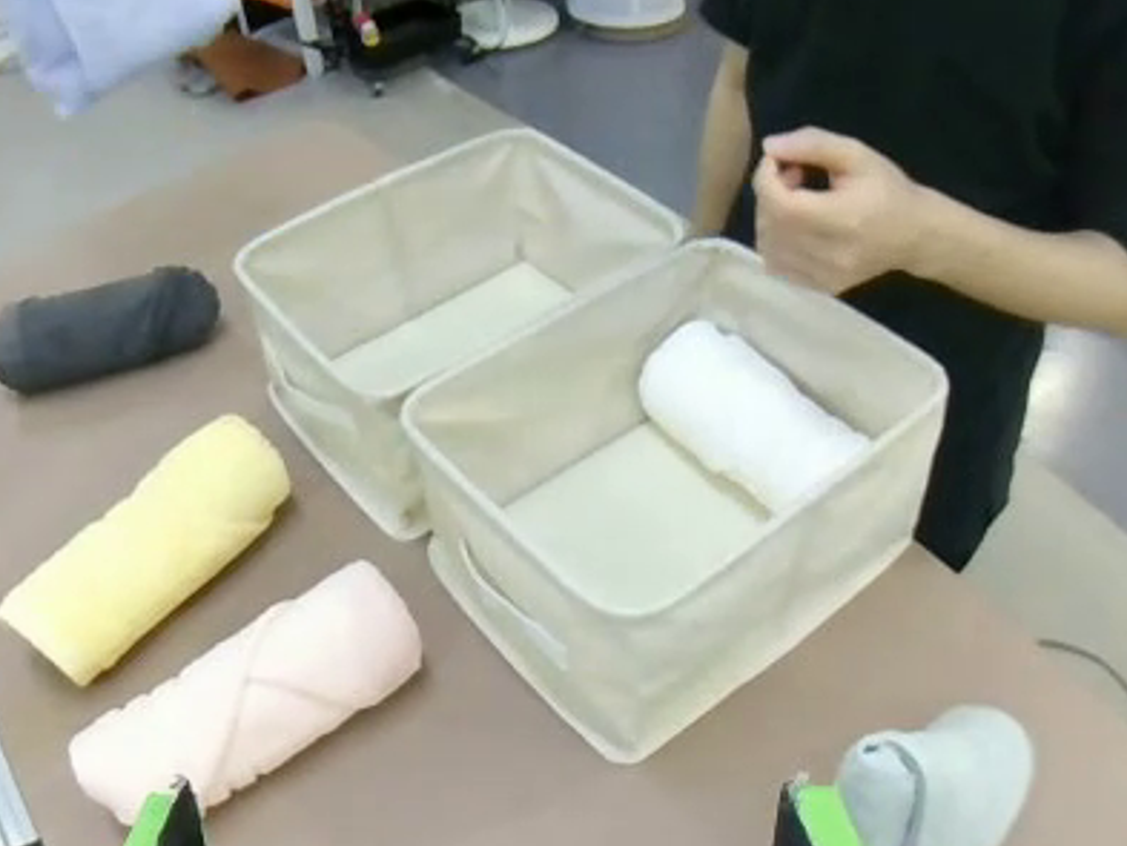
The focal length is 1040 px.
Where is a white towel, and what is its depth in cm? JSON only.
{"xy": [712, 391], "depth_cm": 69.7}
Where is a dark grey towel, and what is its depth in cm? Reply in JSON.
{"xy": [61, 339], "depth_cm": 84.9}
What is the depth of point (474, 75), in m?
3.02
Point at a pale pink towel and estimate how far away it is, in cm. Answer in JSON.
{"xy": [325, 655], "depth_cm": 60.2}
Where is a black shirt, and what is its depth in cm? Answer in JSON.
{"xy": [1005, 32], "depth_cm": 54.0}
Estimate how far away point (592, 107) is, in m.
2.83
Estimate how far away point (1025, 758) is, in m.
0.54
